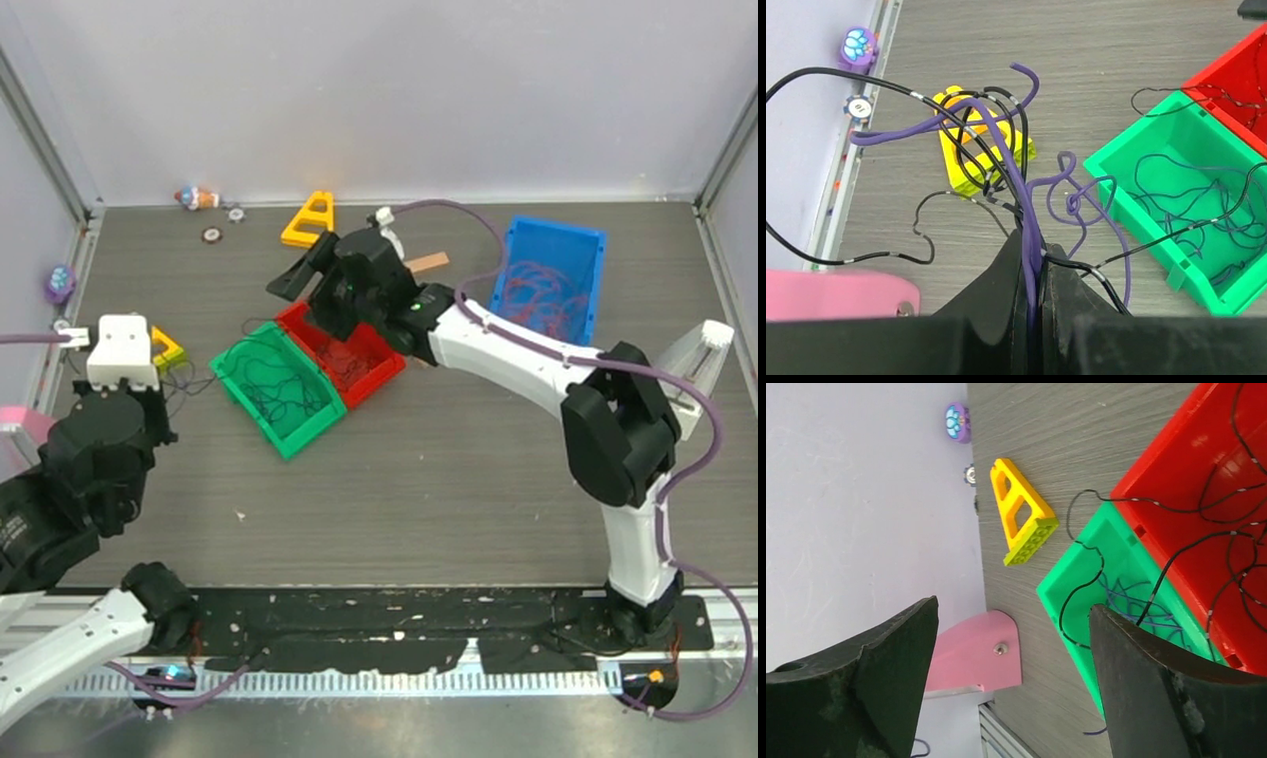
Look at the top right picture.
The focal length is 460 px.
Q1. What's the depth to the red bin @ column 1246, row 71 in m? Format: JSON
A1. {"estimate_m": 0.460}

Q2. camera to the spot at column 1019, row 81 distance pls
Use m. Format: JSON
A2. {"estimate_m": 0.560}

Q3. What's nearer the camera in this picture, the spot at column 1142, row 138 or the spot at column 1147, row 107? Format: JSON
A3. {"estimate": "spot at column 1142, row 138"}

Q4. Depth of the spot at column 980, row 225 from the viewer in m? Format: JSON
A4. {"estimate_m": 0.486}

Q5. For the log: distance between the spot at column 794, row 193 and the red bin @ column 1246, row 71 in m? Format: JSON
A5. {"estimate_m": 0.522}

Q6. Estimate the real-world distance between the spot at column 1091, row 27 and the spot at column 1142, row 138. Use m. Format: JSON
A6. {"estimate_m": 0.218}

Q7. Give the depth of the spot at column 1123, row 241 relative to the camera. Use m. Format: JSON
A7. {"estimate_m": 0.443}

